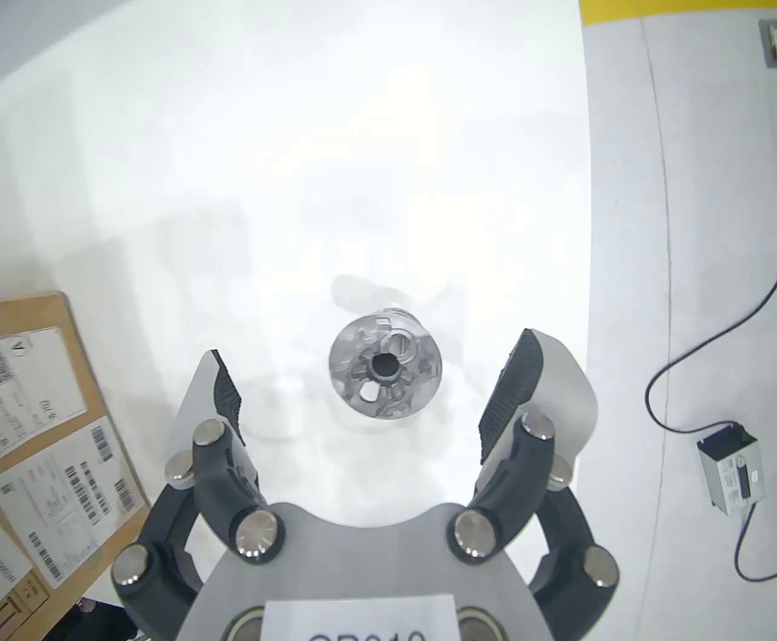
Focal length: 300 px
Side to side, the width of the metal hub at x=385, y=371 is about 0.056 m.
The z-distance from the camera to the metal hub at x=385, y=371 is 0.156 m.
